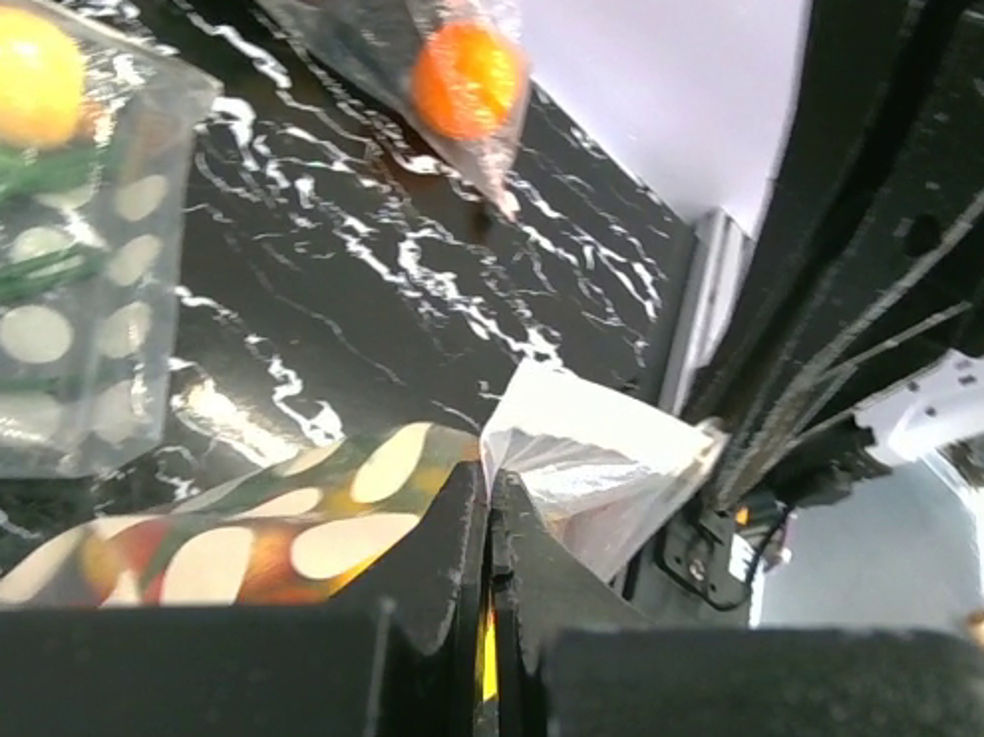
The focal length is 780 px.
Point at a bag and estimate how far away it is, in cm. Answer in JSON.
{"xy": [28, 136], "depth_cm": 35.1}
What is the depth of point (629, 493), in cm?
18.1
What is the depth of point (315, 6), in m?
0.494
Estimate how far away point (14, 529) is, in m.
0.321
